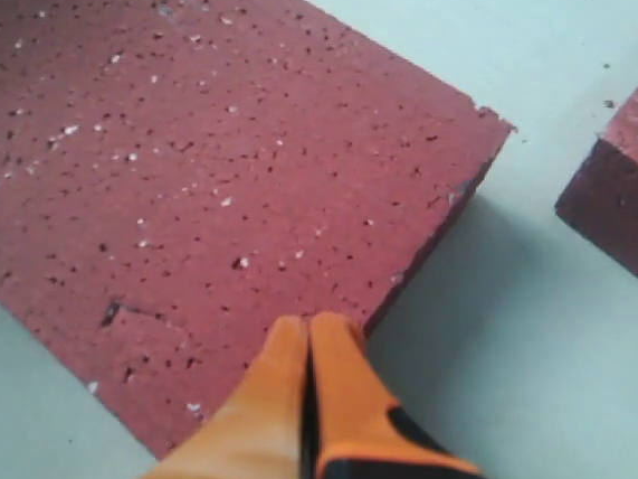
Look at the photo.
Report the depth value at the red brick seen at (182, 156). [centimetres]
Roughly 13.1 centimetres.
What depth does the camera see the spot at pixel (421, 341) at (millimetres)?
Depth: 164 millimetres.
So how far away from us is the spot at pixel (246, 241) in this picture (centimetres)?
12.3 centimetres, roughly.
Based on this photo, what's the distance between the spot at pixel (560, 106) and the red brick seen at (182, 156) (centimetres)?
Roughly 12.3 centimetres in a straight line.
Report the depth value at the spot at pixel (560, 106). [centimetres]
About 17.9 centimetres from the camera.
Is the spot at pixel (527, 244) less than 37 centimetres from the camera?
yes
